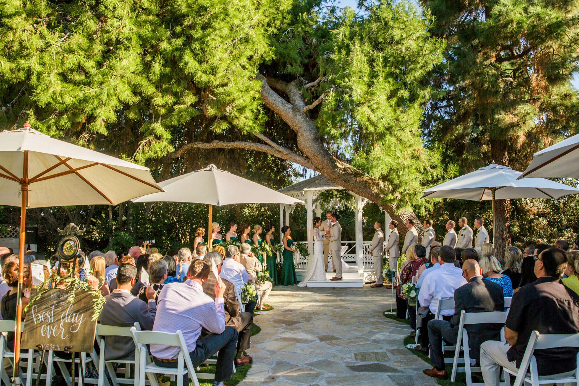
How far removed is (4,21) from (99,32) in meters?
1.77

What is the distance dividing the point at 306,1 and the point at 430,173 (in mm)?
5999

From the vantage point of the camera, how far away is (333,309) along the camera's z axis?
908 cm

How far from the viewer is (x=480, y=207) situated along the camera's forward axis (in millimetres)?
14816

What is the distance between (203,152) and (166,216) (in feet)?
12.8

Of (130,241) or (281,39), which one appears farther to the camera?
(130,241)

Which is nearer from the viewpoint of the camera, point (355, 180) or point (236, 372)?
point (236, 372)

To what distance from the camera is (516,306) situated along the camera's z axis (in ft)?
11.8

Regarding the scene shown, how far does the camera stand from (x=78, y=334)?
12.6 feet

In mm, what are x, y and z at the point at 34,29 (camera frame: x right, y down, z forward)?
(-5527, -3558, 9991)

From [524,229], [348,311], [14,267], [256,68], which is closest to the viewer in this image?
[14,267]

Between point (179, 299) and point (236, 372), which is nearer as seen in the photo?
point (179, 299)

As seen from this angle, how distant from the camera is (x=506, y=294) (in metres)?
5.19

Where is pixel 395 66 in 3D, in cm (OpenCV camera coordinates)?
(269, -320, 1142)

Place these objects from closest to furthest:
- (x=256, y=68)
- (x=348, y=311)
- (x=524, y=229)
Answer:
(x=348, y=311) < (x=256, y=68) < (x=524, y=229)

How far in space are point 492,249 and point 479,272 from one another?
1035 mm

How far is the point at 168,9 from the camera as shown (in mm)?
10962

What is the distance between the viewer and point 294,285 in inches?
514

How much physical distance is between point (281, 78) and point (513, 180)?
819cm

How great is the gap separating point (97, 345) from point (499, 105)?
10713 mm

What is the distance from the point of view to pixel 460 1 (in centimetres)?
1224

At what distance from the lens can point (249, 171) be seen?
15659 mm

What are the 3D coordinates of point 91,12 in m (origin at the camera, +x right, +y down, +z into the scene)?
(-4.43, -4.04, 10.26)
